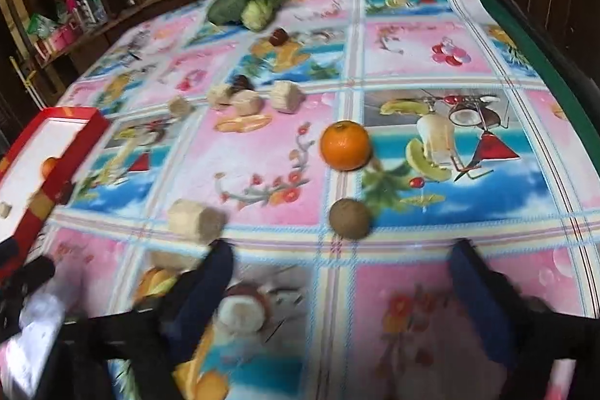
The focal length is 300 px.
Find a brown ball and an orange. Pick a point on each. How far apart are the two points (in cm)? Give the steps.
Brown ball: at (348, 216), depth ≈ 14.3 cm
Orange: at (345, 144), depth ≈ 17.0 cm
Difference across the image ≈ 3.7 cm
Depth difference = 17.0 - 14.3 = 2.7 cm
Distance = √(difference across the image² + depth difference²) = √(3.7² + 2.7²) = 4.6 cm
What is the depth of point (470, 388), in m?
0.092
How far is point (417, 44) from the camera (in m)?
0.283
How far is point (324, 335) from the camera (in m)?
0.121
